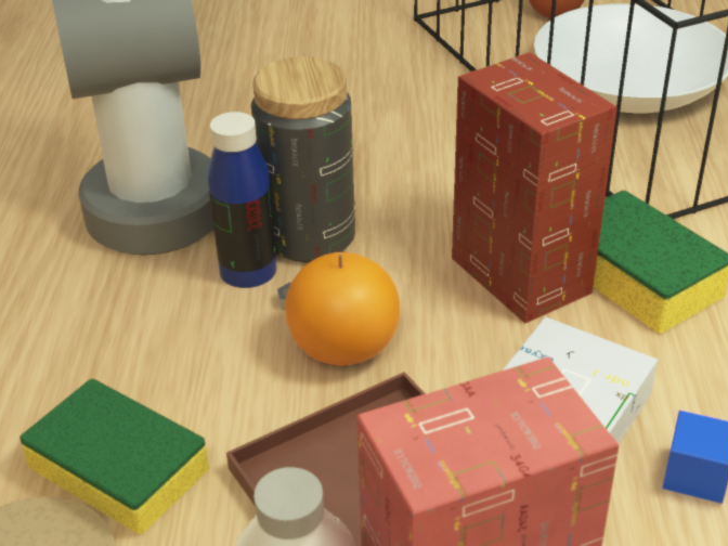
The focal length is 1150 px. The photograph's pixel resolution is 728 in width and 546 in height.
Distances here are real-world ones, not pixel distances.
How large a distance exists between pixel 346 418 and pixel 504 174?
0.189 meters

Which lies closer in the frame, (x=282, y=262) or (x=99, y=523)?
(x=99, y=523)

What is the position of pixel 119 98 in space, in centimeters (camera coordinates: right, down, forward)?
(-17.2, -12.3, 80.8)

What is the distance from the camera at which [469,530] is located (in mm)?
484

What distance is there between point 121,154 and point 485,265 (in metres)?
0.277

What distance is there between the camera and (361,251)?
868mm

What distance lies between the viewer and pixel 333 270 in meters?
0.739

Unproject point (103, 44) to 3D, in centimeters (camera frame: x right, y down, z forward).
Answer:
(-17.5, -15.3, 76.9)

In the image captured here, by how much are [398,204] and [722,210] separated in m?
0.251

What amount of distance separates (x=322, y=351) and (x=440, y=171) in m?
0.266

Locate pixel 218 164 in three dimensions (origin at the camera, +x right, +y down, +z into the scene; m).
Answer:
(-0.099, -0.074, 0.780)

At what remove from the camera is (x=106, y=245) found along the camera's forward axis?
0.871 meters

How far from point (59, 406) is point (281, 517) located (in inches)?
10.34

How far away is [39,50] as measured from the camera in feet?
3.721

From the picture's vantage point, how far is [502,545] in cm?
50.0

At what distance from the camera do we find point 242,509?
2.219ft

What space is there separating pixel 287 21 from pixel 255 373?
0.517 m

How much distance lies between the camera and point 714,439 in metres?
0.666

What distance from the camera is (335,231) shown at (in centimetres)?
84.3

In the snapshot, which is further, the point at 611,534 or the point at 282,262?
the point at 282,262
